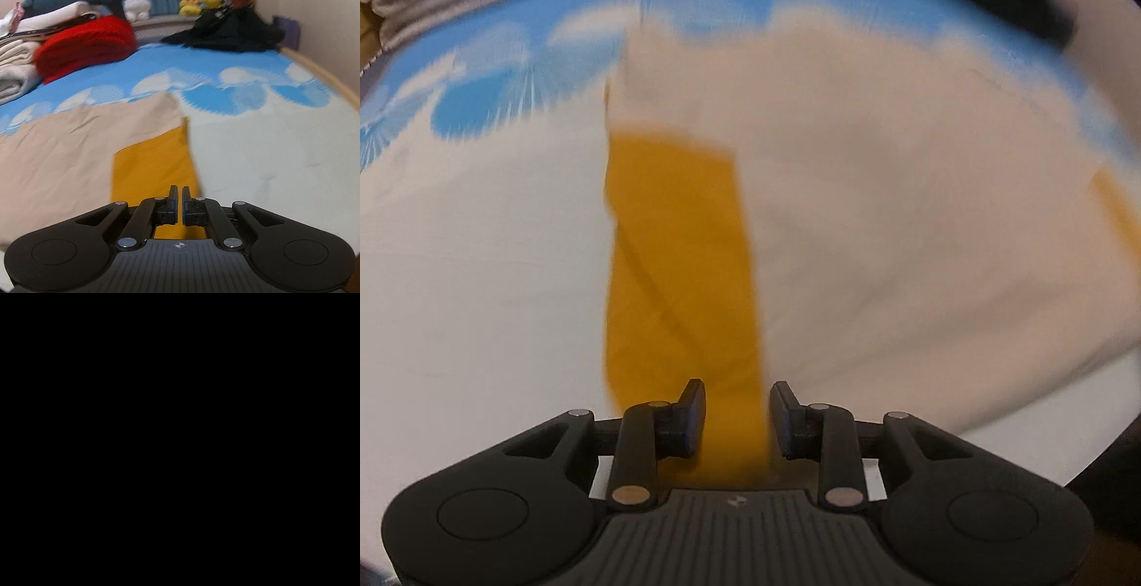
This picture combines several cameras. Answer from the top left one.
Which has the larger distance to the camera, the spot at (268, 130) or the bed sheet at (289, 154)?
The spot at (268, 130)

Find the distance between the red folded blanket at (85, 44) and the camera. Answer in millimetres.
~682 millimetres

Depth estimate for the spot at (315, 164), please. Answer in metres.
~0.279 metres

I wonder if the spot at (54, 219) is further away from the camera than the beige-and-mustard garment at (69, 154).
No

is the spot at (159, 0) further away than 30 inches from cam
Yes

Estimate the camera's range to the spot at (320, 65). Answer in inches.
~32.9 inches

